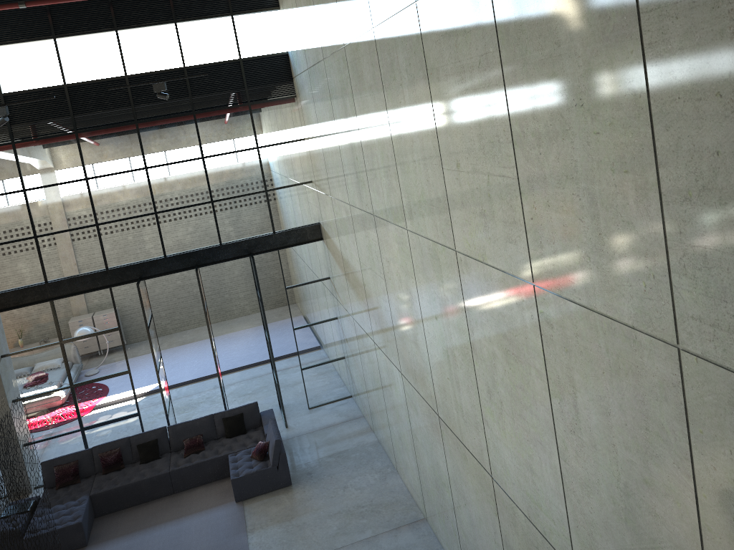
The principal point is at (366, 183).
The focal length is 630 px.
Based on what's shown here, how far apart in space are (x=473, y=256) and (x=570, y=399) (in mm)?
1511

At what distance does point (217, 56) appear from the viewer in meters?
12.3

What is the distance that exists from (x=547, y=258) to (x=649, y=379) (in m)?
1.03

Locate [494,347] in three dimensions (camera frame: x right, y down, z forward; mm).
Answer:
(1095, 1417, 5414)

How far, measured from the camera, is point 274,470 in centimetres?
1047

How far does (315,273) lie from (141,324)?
9420mm

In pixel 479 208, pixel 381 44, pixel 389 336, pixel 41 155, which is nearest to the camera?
pixel 479 208

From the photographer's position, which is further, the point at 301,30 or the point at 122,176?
the point at 122,176

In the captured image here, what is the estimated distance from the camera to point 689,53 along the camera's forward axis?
106 inches

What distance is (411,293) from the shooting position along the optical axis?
7.55 metres

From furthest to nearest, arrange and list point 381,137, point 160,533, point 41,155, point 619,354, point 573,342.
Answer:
1. point 41,155
2. point 160,533
3. point 381,137
4. point 573,342
5. point 619,354

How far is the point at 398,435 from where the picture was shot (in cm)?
977

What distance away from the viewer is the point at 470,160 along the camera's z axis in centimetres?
512

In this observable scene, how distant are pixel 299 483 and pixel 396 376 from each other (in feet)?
10.1

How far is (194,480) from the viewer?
1099 centimetres

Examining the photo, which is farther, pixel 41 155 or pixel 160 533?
pixel 41 155

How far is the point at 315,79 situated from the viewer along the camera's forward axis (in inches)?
416

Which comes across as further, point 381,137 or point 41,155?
point 41,155

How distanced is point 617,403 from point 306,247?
9.64 metres

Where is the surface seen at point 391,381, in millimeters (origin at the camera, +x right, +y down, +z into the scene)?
(364, 3010, 9546)

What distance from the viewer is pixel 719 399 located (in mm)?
2940

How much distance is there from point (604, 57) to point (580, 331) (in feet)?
5.83

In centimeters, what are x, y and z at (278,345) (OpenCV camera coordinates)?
(-241, 442, 1712)
